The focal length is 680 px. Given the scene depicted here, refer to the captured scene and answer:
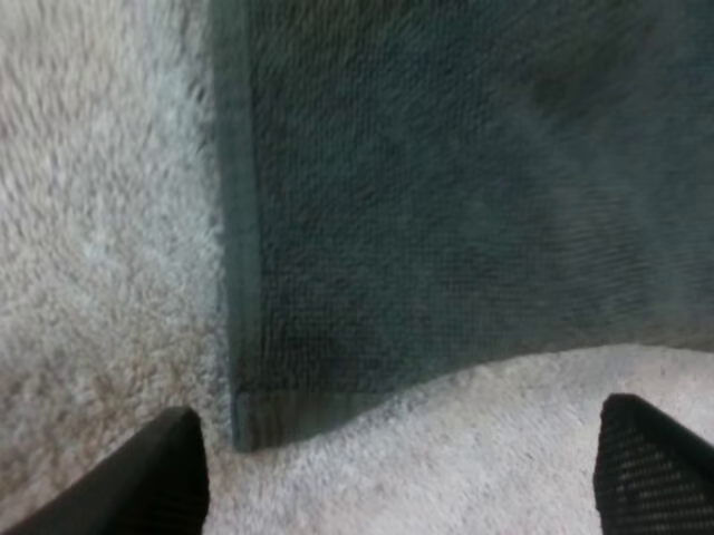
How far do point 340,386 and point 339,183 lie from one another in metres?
0.051

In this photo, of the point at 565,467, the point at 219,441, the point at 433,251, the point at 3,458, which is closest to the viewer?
the point at 3,458

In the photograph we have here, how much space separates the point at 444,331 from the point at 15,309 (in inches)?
4.15

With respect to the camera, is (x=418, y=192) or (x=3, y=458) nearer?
(x=3, y=458)

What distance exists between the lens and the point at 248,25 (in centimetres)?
15.7

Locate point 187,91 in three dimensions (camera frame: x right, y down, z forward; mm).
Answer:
(-41, -42, 153)

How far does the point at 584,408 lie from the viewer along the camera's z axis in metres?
0.227

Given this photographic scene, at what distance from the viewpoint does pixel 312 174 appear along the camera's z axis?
0.526ft

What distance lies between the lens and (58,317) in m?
0.137

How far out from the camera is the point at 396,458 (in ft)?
0.602

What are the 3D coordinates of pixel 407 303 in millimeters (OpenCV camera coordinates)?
(10, 6, 181)

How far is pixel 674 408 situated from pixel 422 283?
135mm

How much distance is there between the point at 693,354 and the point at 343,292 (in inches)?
6.33

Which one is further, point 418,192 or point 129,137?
point 418,192

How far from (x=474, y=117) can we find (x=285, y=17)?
0.057 metres

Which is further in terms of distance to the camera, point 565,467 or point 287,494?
point 565,467

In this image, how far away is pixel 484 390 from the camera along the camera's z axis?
202 mm

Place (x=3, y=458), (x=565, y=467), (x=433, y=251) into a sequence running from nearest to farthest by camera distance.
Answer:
(x=3, y=458) < (x=433, y=251) < (x=565, y=467)

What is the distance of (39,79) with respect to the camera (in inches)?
5.38

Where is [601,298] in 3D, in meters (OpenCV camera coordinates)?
(0.071, 0.006, 0.209)

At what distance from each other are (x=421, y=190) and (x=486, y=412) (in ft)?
0.235

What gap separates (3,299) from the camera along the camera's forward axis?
0.132m

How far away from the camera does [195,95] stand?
0.504 feet
